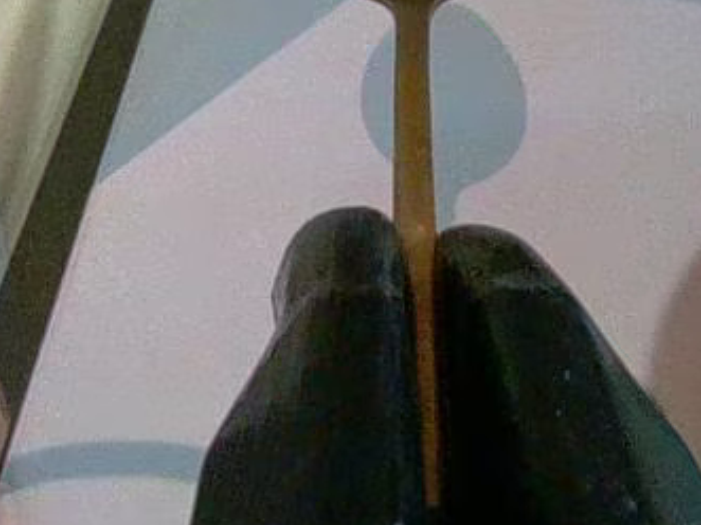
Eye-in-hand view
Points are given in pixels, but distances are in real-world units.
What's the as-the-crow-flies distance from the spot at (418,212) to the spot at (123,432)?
roughly 8.2 cm
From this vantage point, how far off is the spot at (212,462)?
roughly 6.8 cm
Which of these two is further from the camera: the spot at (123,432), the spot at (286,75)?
the spot at (286,75)
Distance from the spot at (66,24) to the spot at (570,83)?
roughly 13.1 cm
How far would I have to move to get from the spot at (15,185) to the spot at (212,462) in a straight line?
roughly 13.6 cm
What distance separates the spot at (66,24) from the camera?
roughly 20.0 cm
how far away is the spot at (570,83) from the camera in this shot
roughly 23.1 cm
